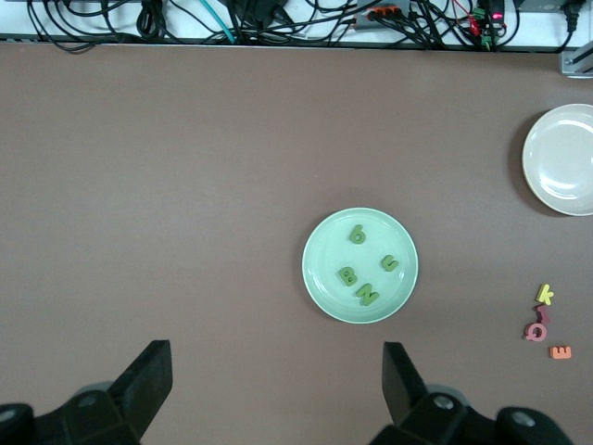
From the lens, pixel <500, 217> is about 650 millimetres away.
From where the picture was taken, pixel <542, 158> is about 648 millimetres away.
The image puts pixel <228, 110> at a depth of 651 millimetres.
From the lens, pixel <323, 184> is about 649 millimetres away.
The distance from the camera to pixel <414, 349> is 641 millimetres.
